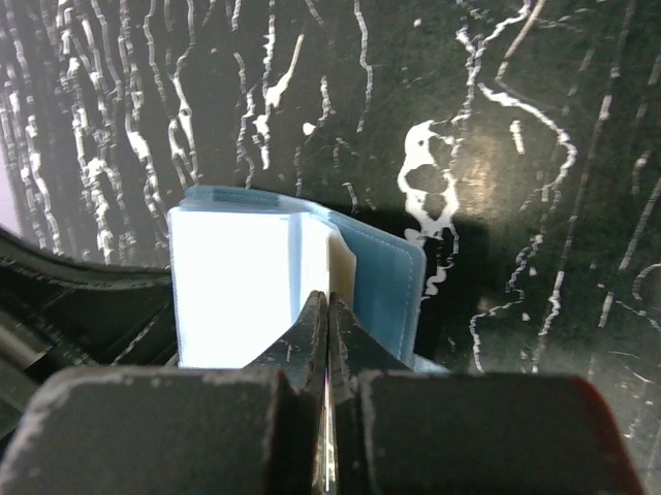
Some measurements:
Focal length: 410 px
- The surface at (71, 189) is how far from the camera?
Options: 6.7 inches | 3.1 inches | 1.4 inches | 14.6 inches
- 14.6 inches
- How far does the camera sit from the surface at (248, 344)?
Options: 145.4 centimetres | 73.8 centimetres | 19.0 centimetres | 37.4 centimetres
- 19.0 centimetres
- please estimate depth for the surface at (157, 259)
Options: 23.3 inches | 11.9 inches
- 11.9 inches
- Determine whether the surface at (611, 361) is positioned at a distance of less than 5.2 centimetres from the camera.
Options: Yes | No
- No
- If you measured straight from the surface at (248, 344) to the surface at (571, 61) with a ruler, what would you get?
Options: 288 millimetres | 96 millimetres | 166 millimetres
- 166 millimetres
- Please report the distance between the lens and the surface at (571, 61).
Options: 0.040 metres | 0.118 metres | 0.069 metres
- 0.118 metres
